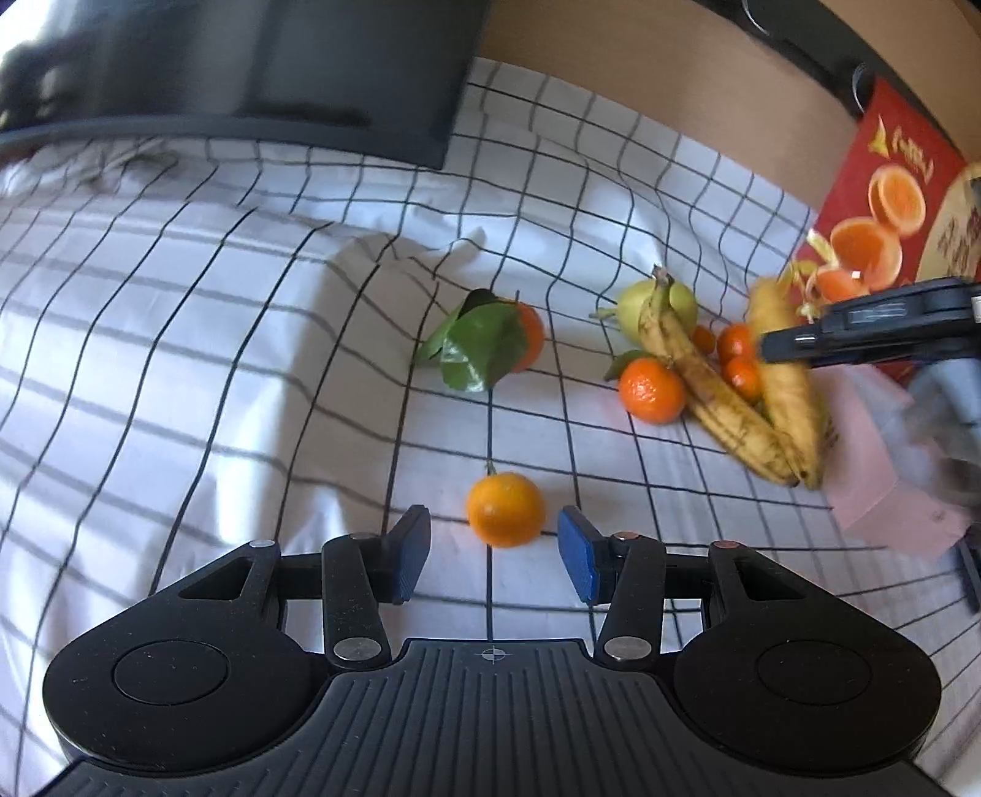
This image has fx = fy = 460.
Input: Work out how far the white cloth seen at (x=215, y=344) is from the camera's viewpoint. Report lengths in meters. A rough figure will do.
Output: 0.18
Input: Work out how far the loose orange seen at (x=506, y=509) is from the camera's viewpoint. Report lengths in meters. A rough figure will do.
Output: 0.18
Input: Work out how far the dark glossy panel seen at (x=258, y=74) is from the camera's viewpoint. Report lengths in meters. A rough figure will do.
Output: 0.21
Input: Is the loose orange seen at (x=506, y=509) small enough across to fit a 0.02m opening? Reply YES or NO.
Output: NO
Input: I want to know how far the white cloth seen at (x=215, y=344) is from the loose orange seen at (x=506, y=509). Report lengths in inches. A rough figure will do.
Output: 6
